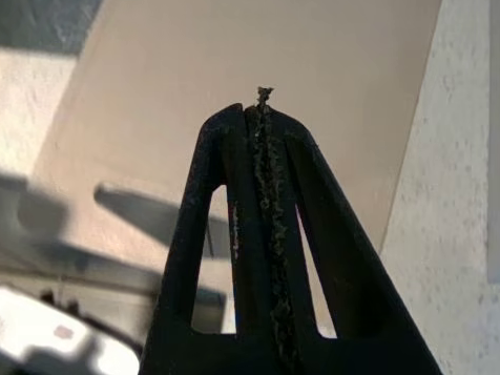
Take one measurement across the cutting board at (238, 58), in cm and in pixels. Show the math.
Physical span ≈ 25.9 cm
Opposite edges: (94, 24), (416, 100)
Apparent span = √((416 − 94)² + (100 − 24)²) = 331 px
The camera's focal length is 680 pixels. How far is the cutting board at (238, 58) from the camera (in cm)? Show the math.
Depth = focal length × physical span / apparent span = 680 × 25.9 / 331 = 53.2 cm
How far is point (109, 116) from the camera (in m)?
0.52
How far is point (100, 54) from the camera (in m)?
0.54
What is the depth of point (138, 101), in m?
0.52
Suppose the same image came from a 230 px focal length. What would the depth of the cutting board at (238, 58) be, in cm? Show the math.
Depth = focal length × physical span / apparent span = 230 × 25.9 / 331 = 18.0 cm
